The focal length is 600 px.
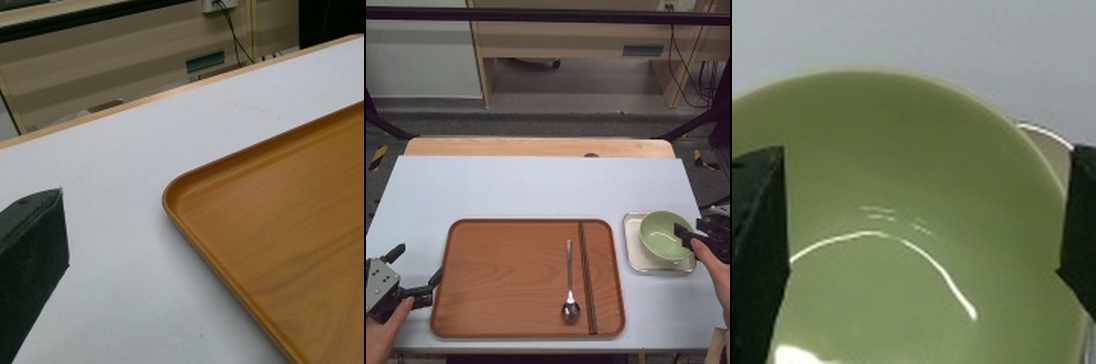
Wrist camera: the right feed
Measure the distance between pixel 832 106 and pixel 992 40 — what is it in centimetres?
11.8

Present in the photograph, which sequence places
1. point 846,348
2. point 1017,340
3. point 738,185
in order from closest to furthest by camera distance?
point 738,185
point 1017,340
point 846,348

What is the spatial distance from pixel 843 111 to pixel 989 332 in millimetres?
78

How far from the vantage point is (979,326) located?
18.3 cm

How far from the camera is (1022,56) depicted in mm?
268

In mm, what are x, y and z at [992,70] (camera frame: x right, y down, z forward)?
(34, -49, 264)

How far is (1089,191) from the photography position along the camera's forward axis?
94 mm

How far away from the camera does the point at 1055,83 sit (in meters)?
0.259

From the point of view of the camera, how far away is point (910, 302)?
0.195 metres

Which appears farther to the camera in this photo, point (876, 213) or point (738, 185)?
point (876, 213)

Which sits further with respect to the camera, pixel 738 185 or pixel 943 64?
pixel 943 64

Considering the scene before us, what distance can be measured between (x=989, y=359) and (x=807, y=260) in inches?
2.73

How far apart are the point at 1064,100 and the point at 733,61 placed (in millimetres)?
149

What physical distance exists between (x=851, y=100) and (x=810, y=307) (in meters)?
0.070

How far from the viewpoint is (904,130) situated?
7.24 inches

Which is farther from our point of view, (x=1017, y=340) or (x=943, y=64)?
(x=943, y=64)

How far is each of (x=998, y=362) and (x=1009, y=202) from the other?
44 millimetres

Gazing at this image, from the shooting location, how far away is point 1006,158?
16.8cm

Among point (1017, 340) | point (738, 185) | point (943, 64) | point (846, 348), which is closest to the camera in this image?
point (738, 185)

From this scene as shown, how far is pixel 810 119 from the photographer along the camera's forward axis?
18.2cm

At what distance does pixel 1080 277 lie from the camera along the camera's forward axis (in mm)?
98

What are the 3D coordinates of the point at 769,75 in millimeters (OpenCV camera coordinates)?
(-66, -48, 266)

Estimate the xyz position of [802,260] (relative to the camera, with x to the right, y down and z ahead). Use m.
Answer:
(-0.038, 0.027, 0.203)
